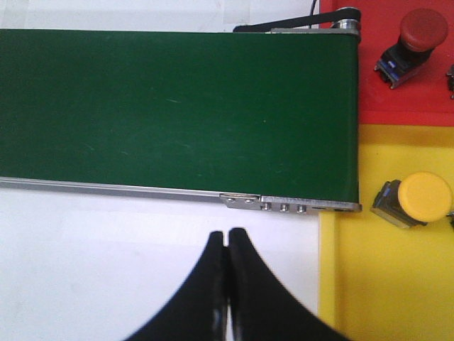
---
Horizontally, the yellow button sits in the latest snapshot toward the right.
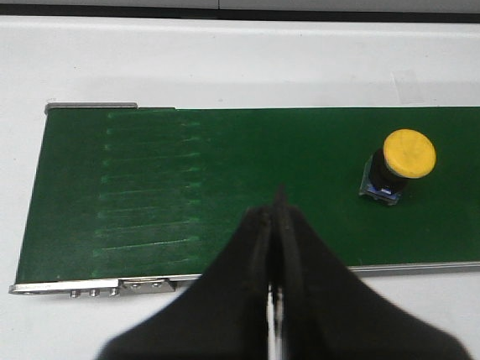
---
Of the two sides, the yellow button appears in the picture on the right.
